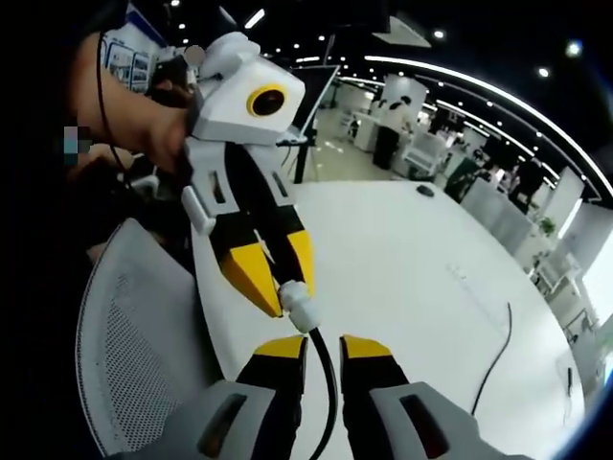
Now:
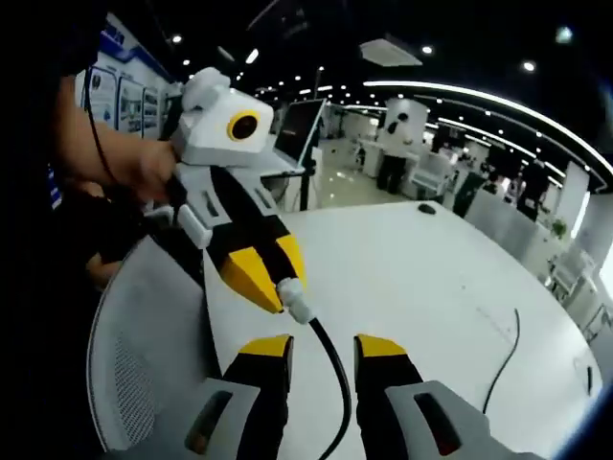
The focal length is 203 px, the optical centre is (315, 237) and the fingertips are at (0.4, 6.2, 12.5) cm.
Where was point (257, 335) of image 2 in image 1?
[266, 335]
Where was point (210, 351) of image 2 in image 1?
[206, 345]
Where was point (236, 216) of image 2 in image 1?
[245, 204]
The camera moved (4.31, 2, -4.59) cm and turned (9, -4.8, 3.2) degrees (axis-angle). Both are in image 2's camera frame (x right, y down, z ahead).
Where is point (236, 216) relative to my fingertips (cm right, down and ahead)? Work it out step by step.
Same point in image 1: (245, 204)
Lens distortion: too large to triangulate
Depth ≈ 16.9 cm
Right of the camera ≈ -7.0 cm
Down from the camera ≈ -1.9 cm
Offset = (right, down, depth) - fingertips = (-7.0, -1.9, 16.9) - (0.4, 6.2, 12.5) = (-7.4, -8.1, 4.4) cm
Between the fingers? no
